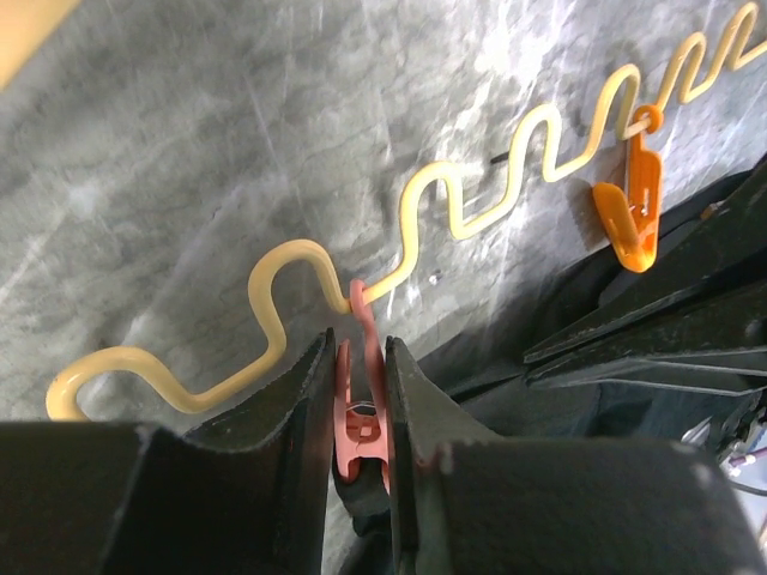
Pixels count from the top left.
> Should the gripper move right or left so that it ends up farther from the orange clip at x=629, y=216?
left
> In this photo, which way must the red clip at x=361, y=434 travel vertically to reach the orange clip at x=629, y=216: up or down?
up
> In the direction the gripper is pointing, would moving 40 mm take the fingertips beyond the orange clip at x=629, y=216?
no
